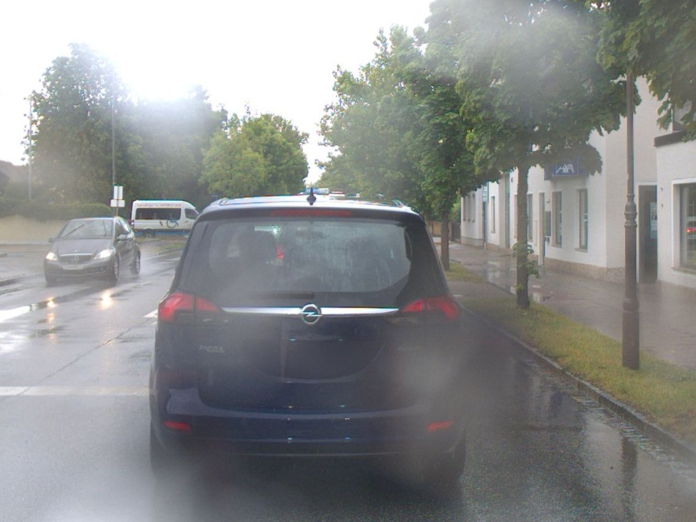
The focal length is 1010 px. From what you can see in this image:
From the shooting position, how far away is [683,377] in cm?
935

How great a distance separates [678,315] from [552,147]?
3222 mm

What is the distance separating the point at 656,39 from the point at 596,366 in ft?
11.9

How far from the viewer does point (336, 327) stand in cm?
516

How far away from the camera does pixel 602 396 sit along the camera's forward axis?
29.3ft

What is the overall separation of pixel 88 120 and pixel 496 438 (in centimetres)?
5451

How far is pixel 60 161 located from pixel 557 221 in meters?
32.6

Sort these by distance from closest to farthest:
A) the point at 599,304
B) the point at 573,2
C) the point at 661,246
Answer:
the point at 573,2 < the point at 599,304 < the point at 661,246

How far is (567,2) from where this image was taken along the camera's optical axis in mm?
14620

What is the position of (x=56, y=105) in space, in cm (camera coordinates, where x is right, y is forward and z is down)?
(-1582, 5453, -805)

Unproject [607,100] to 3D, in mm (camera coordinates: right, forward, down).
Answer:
(4128, 15882, -2419)

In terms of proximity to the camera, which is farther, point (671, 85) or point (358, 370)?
point (671, 85)

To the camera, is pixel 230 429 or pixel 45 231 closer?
pixel 230 429

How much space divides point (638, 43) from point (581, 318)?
9330mm

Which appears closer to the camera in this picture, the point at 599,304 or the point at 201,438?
the point at 201,438

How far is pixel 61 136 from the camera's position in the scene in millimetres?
54593

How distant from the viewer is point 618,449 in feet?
81.0

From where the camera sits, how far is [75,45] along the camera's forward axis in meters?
56.3

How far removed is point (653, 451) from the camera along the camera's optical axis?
730cm

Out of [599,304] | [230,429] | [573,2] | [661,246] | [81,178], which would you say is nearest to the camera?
[230,429]

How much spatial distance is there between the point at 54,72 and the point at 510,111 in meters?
47.6

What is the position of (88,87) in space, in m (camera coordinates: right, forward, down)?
(-14.29, 55.38, -9.15)

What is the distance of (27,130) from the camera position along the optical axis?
184ft
